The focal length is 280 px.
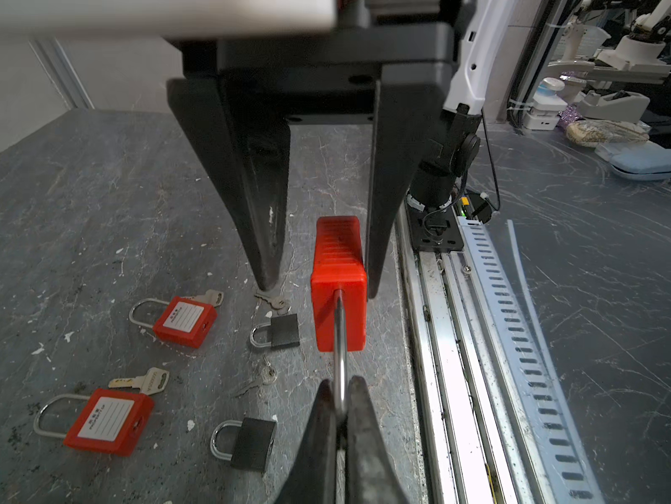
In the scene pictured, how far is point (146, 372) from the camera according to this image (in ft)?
0.921

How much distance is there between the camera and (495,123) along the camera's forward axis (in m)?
0.636

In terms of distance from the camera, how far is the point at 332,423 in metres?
0.077

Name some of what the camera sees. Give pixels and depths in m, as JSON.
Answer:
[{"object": "red padlock", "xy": [338, 305], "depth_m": 0.101}, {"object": "loose key", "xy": [145, 381], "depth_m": 0.274}]

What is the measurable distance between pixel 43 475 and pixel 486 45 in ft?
1.733

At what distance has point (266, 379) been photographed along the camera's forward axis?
278 millimetres

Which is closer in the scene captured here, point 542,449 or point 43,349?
point 542,449

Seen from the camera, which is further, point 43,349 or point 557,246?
point 557,246

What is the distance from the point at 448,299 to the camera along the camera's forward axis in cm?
34.4

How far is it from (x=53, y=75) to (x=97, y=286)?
1.933ft

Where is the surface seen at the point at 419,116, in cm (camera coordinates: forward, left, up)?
(8.0, -2.4, 3.7)

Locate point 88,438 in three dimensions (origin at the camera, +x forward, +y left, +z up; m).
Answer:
(0.230, 0.191, -0.134)

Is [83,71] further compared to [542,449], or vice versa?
[83,71]

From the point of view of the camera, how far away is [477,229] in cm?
41.2

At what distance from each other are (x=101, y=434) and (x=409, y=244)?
35.8 cm

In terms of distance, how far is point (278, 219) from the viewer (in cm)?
13.5

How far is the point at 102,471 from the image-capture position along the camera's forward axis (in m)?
0.234

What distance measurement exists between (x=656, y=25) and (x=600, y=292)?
1006 mm
